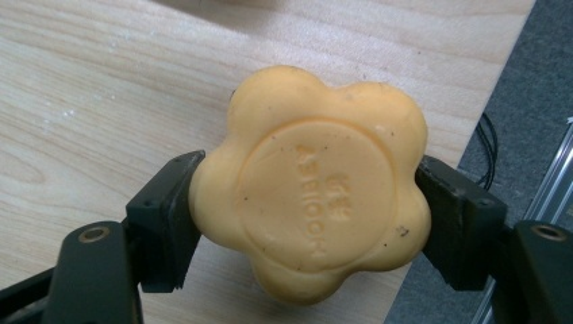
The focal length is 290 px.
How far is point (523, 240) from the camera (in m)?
0.061
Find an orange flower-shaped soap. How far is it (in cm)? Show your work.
Position in the image: (307, 199)
Endpoints: (199, 167), (428, 210)
Size in the image = √((428 − 199)² + (210 − 167)²) = 233 px
Actual size ≈ 5.7 cm
Distance from the camera = focal length × actual size ÷ size in the image = 290 × 5.7 ÷ 233 = 7.1 cm
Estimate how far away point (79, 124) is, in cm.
11.2
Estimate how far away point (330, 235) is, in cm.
6.7
